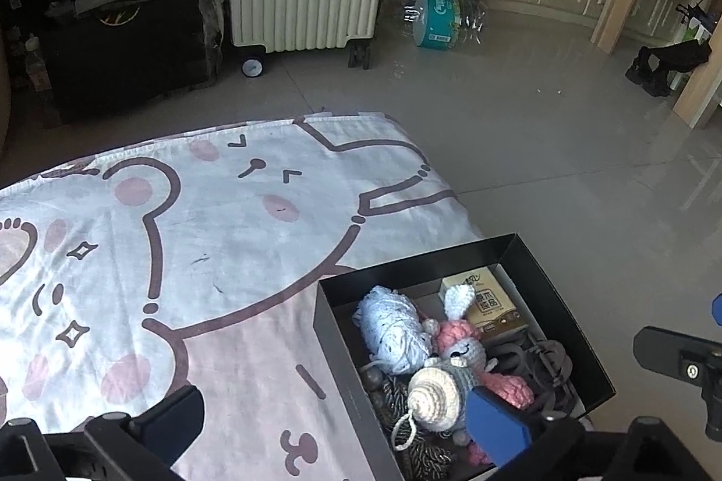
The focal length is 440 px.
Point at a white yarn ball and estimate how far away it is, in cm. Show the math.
Position in the image: (391, 332)
Edge pixels: (365, 344), (418, 316)
Span in pixels = sqrt((418 - 365)**2 + (344 - 316)**2) = 60 px
Real span ~ 4.6 cm
Distance from the camera = focal length * real span / span in pixels = 440 * 4.6 / 60 = 33.7 cm
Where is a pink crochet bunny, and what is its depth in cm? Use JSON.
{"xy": [461, 343], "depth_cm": 32.2}
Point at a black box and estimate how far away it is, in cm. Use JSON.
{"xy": [545, 304], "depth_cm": 36.0}
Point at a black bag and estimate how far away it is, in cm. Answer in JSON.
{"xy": [126, 41], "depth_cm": 69.3}
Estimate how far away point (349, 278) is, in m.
0.336
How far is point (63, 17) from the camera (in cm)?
63.1
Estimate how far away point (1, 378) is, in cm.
31.6
